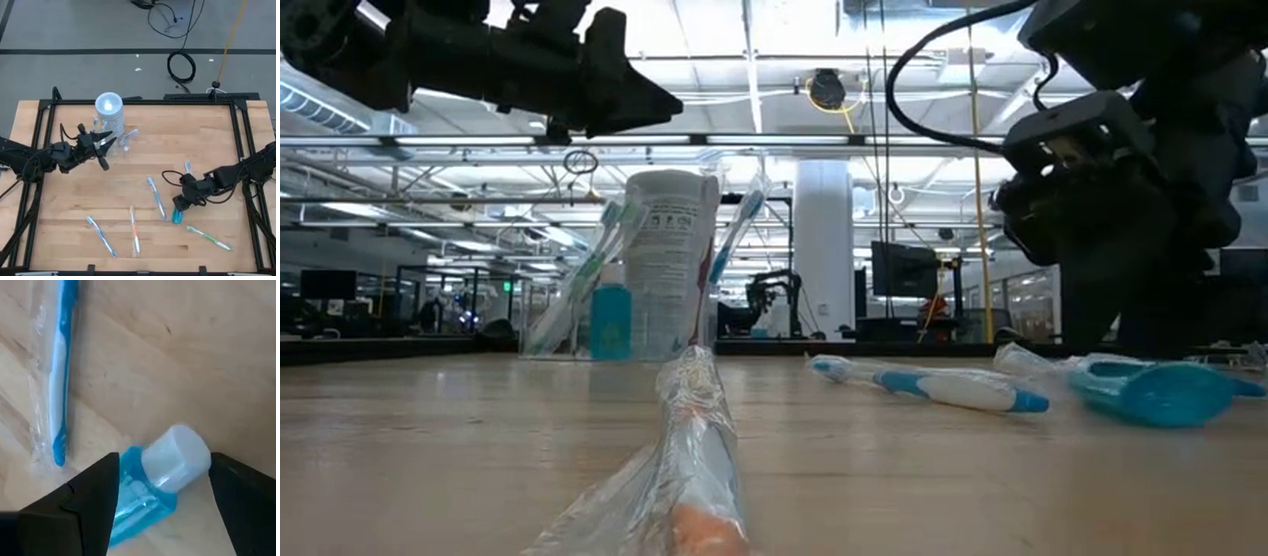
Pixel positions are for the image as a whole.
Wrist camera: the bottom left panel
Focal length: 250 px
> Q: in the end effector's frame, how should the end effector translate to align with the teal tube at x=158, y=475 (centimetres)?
0.3 centimetres left, then 0.3 centimetres down
